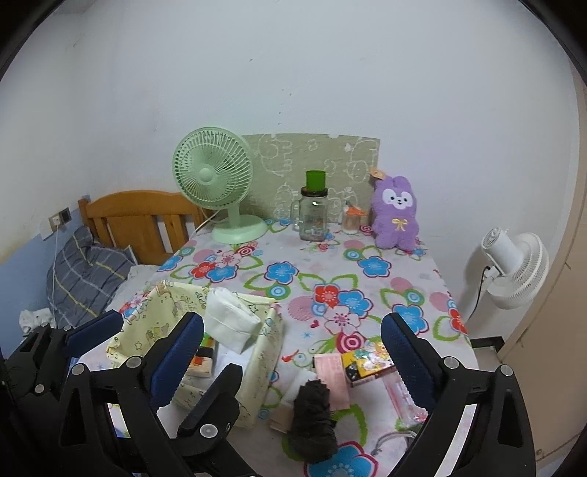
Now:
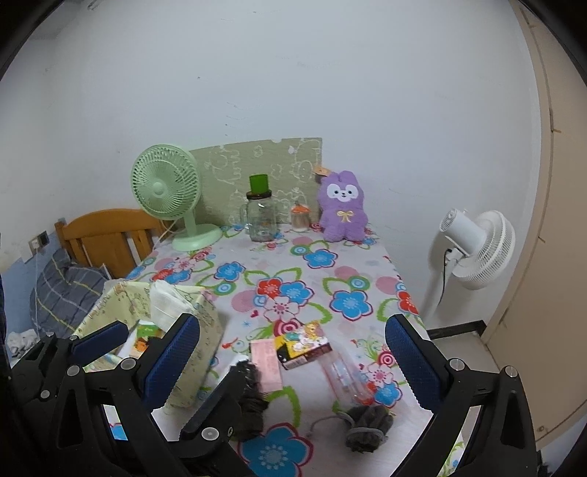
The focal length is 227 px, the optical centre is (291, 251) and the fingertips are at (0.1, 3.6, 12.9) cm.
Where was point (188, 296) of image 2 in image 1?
[253, 307]
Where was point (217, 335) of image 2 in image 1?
[278, 347]
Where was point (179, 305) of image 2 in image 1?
[244, 317]
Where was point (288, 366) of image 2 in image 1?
[356, 384]
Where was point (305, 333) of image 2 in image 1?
[375, 351]
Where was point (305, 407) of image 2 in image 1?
[371, 425]
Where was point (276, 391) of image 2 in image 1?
[343, 410]
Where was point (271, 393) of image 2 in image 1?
[338, 412]
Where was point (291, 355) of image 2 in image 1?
[361, 374]
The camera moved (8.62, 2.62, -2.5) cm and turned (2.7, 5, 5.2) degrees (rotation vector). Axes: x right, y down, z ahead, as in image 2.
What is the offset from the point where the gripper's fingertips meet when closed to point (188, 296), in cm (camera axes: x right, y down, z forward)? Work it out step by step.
Same point in image 1: (253, 307)
Lens distortion: too large to triangulate
Estimated depth: about 30.7 cm
Right of the camera: about -15.3 cm
Down from the camera: about 6.7 cm
Offset = (right, down, depth) - fingertips = (-15.3, 6.7, 30.7) - (0.1, 3.6, 12.9) = (-15.4, 3.1, 17.8) cm
Would the fingertips close on that exact spot? no
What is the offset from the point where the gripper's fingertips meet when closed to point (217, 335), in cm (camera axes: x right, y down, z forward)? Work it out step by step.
Same point in image 1: (278, 347)
Lens distortion: too large to triangulate
Estimated depth: about 32.6 cm
Right of the camera: about -11.7 cm
Down from the camera: about 13.2 cm
Offset = (right, down, depth) - fingertips = (-11.7, 13.2, 32.6) - (0.1, 3.6, 12.9) = (-11.8, 9.6, 19.7) cm
Would the fingertips close on that exact spot? no
